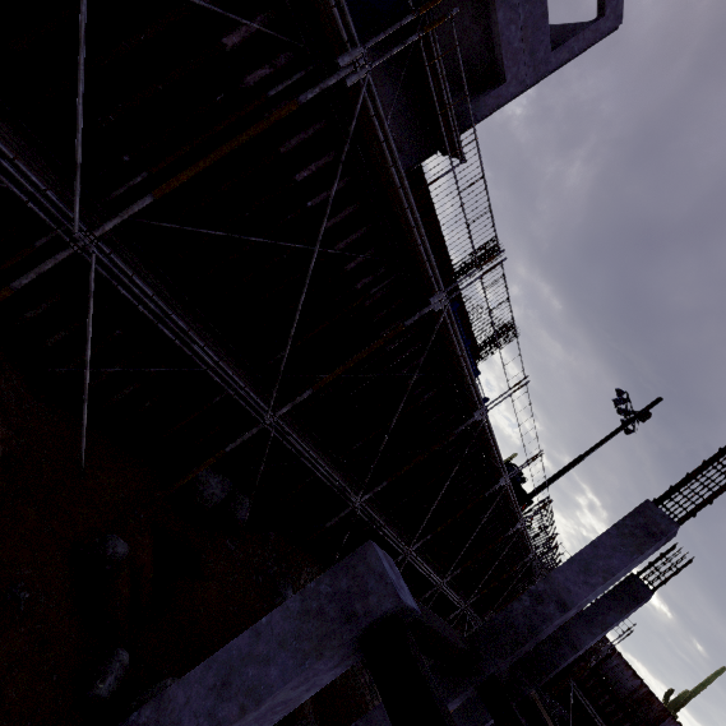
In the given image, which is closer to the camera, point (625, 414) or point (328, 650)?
point (328, 650)

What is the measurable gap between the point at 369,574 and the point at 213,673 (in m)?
1.69

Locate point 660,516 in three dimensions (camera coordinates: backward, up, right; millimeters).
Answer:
(-7365, -2756, 5340)

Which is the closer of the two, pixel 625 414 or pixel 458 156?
pixel 458 156

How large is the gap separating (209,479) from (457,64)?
644 inches

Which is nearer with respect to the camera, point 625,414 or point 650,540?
point 650,540

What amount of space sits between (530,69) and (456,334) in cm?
1031

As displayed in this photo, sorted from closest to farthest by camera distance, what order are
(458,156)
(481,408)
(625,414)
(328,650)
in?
1. (328,650)
2. (481,408)
3. (458,156)
4. (625,414)

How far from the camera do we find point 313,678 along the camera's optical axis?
3.65 meters

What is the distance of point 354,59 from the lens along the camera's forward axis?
16.1ft

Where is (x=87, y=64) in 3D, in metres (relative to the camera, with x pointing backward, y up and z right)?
(-5.12, 3.77, -3.48)

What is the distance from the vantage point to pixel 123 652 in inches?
214

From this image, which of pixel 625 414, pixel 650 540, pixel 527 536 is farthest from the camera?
pixel 625 414

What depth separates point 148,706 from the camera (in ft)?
12.5

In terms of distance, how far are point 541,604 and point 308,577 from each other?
21.1 feet

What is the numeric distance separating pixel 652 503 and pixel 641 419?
18260 mm

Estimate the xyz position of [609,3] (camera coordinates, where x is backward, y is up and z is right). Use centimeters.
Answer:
(-1294, 1145, 784)

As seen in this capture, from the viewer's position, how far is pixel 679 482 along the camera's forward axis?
25.0 ft

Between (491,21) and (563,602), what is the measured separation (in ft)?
49.3

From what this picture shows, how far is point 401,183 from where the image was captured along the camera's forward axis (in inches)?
251

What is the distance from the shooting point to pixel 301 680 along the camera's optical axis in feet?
11.7

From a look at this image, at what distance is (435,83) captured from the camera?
10926 mm

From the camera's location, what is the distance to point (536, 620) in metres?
7.13
